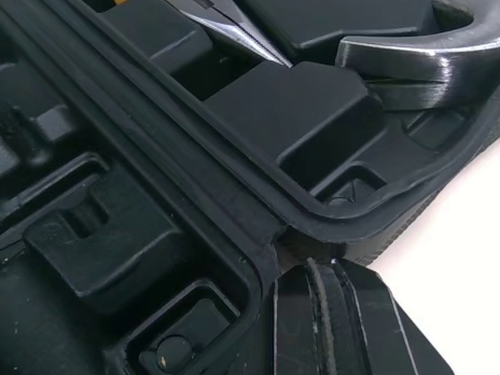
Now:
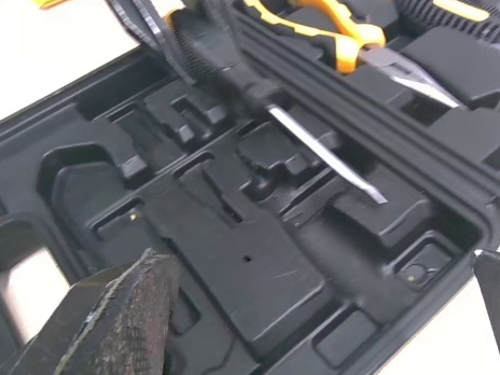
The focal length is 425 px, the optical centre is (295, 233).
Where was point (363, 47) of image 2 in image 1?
out of view
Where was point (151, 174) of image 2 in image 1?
out of view
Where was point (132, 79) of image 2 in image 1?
out of view
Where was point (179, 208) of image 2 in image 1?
out of view
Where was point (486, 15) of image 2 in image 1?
out of view
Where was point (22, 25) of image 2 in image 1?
out of view
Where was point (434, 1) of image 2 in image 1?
out of view
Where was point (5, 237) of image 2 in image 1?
out of view
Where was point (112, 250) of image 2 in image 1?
out of view
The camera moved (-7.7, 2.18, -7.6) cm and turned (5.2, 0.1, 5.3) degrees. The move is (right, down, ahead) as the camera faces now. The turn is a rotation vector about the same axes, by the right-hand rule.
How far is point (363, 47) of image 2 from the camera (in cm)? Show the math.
Same point in image 1: out of view, so can't triangulate
Estimated depth ≈ 24.0 cm
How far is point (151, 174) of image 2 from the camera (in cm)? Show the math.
Same point in image 1: out of view, so can't triangulate
Estimated depth ≈ 21.6 cm
